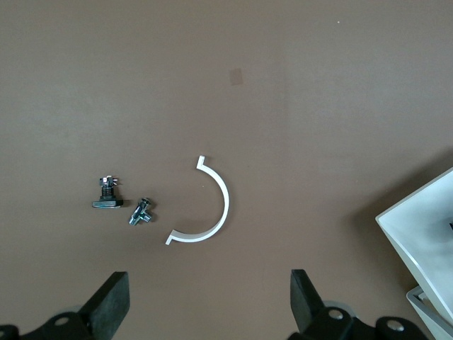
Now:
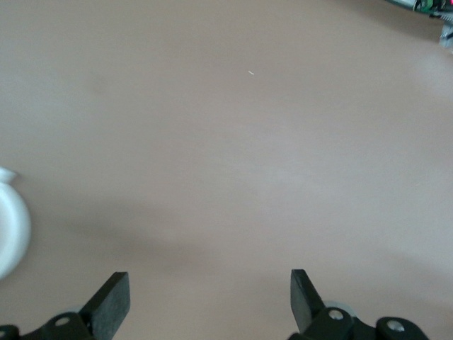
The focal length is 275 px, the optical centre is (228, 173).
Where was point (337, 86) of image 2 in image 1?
out of view
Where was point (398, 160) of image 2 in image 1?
out of view
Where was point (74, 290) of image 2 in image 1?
[271, 217]
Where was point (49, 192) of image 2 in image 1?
[232, 161]
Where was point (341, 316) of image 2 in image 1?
on the gripper
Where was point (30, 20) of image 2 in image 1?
[177, 53]
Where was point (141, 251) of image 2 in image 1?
[304, 179]
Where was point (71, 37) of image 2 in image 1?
[206, 52]
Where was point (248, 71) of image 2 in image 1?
[337, 20]
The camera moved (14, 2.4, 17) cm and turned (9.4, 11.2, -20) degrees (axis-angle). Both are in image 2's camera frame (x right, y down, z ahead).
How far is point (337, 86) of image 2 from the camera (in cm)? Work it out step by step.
In image 1: out of view, so can't triangulate
Estimated depth ≈ 42.9 cm
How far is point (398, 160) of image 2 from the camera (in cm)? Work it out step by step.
In image 1: out of view, so can't triangulate
Estimated depth ≈ 43.9 cm
